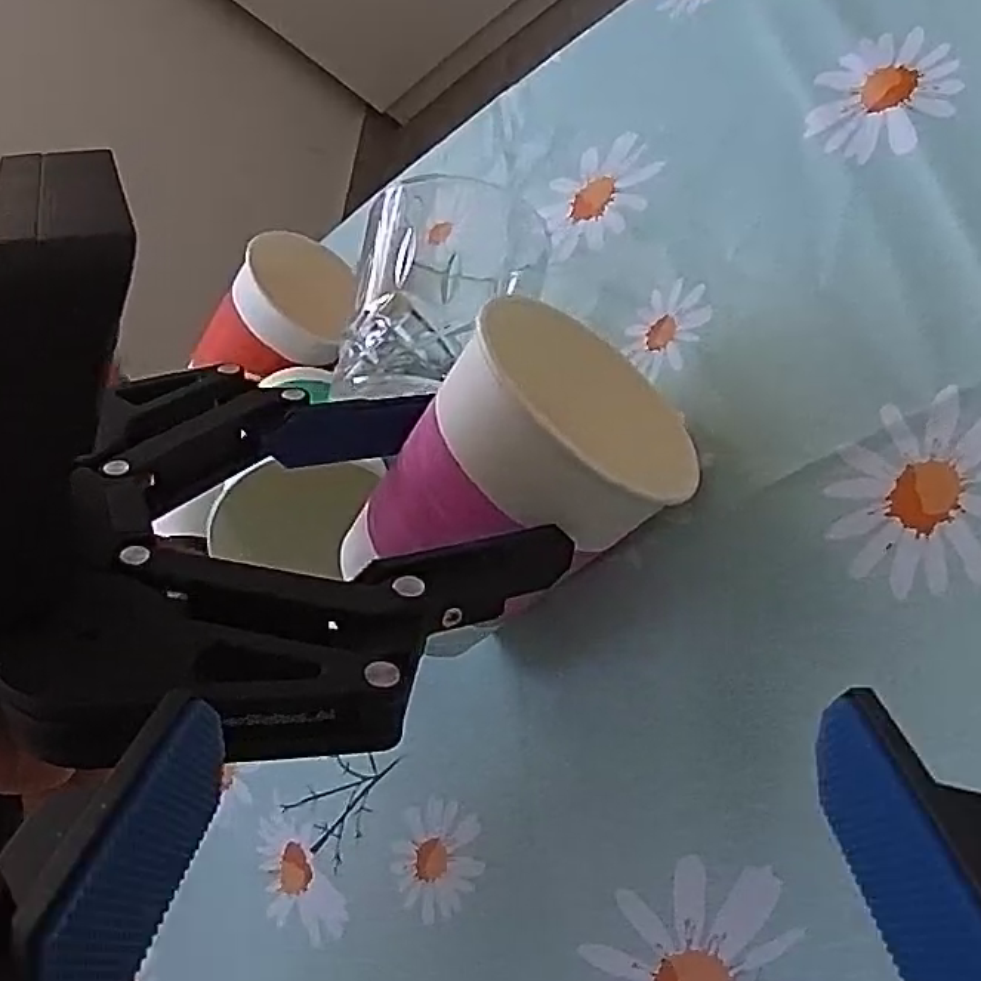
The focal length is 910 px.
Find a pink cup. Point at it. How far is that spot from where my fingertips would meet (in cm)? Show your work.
Where the fingertips would meet: at (516, 723), depth ≈ 12.9 cm
Pink cup: at (540, 426), depth ≈ 22.0 cm
Forward = object depth − fingertip depth = 22.0 − 12.9 = 9.1 cm
Right of the fingertips ≈ 0.7 cm
Down from the fingertips ≈ -4.8 cm
Distance = √(forward² + right² + down²) = √(9.1² + 0.7² + (-4.8)²) = 10.3 cm
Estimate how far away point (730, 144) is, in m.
0.315
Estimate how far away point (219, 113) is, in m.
1.371
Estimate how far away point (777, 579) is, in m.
0.229
